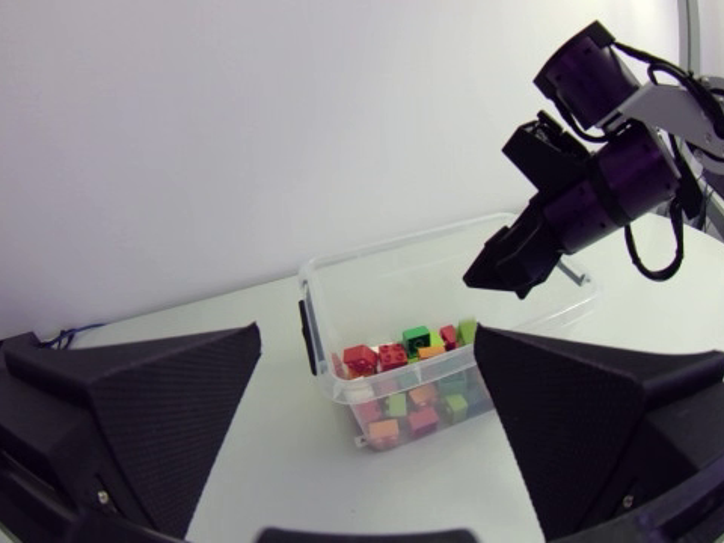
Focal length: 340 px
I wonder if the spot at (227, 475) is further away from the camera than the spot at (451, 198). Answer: no
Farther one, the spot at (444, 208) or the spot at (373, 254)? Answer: spot at (444, 208)
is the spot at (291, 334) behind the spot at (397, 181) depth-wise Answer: no
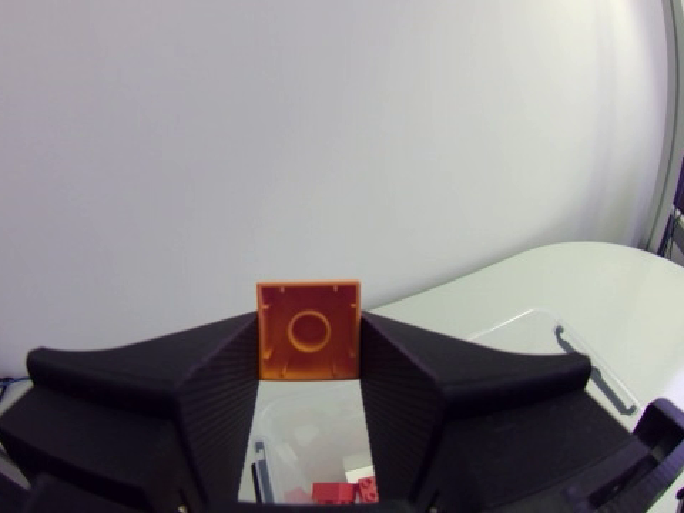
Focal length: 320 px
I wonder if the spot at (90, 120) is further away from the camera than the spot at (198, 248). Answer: no
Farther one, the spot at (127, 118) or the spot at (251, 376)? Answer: spot at (127, 118)
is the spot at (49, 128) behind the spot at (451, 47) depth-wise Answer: no
